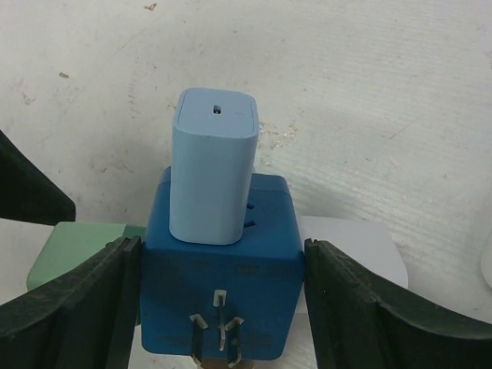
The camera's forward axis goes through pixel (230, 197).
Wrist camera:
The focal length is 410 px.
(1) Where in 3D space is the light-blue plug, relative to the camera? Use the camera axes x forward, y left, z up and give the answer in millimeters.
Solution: [126, 5, 10]
